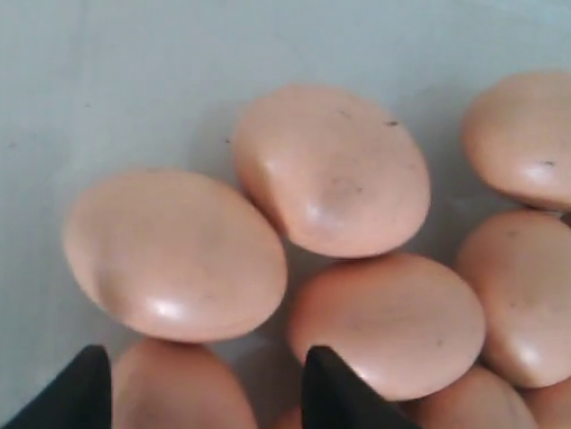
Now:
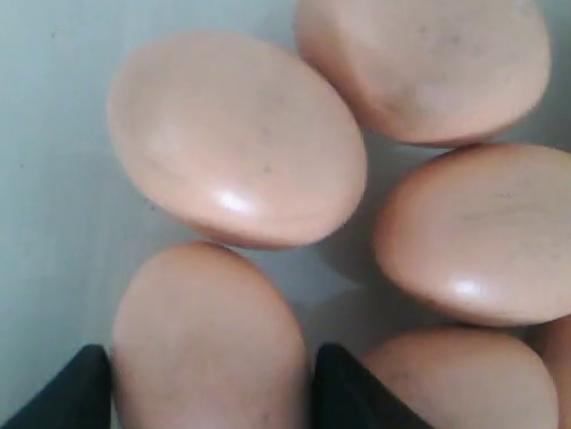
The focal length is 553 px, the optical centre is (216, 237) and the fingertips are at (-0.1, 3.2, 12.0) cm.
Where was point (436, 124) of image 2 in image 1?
[342, 246]
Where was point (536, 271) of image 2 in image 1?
[414, 361]
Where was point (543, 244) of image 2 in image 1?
[419, 341]
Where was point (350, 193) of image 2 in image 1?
[274, 298]
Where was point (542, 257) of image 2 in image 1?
[418, 350]
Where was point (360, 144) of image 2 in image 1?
[281, 256]
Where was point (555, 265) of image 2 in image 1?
[427, 356]
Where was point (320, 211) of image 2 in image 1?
[250, 316]
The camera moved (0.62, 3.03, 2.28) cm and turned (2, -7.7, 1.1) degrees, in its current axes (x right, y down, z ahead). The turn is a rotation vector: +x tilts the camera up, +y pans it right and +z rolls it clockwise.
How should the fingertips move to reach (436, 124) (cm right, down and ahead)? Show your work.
Match in image 1: (342, 246)
Lens distortion: small
Without the rotation = (342, 246) rotated by (-2, 7.7, -1.1) degrees = (424, 263)
Disparity in y = 263 - 124 = 139 px
Pixels from centre = 263 - 237 = 26 px
Depth = (focal length * move down - pixels from centre * move ahead) / disparity = (553 * 3.03 - 26 * 2.28) / 139 = (1675.59 - 59.28) / 139 = 1616.31 / 139 = 11.6 cm
Right of the camera = (x - centre x) * depth / focal length = (436 - 216) * 11.6 / 553 = 4.6 cm
Down from the camera = (y - centre y) * depth / focal length = (124 - 237) * 11.6 / 553 = -2.4 cm
From the fingertips = (right, down, depth) - fingertips = (4.6, -2.4, 11.6) - (-0.1, 3.2, 12.0) = (4.7, -5.6, -0.4) cm
Would the fingertips close on that exact spot? no
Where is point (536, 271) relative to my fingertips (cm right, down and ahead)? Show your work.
Match in image 1: (414, 361)
Lens distortion: small
Without the rotation = (414, 361) rotated by (-2, 7.7, -1.1) degrees = (508, 385)
Disparity in y = 385 - 271 = 114 px
Pixels from centre = 385 - 237 = 148 px
Depth = (focal length * move down - pixels from centre * move ahead) / disparity = (553 * 3.03 - 148 * 2.28) / 114 = (1675.59 - 337.44) / 114 = 1338.15 / 114 = 11.7 cm
Right of the camera = (x - centre x) * depth / focal length = (536 - 216) * 11.7 / 553 = 6.8 cm
Down from the camera = (y - centre y) * depth / focal length = (271 - 237) * 11.7 / 553 = 0.7 cm
From the fingertips = (right, down, depth) - fingertips = (6.8, 0.7, 11.7) - (-0.1, 3.2, 12.0) = (6.9, -2.5, -0.3) cm
Would the fingertips close on that exact spot? no
